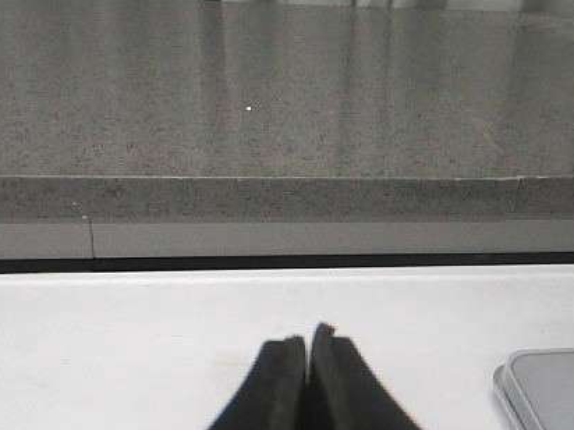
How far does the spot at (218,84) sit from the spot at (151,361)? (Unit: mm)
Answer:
~366 mm
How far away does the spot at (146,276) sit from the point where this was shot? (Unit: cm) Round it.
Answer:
~61 cm
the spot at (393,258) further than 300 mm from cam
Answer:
yep
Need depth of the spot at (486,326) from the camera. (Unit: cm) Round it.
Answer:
~57 cm
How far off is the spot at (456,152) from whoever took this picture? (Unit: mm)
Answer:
~640 mm
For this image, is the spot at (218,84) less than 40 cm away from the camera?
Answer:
nope
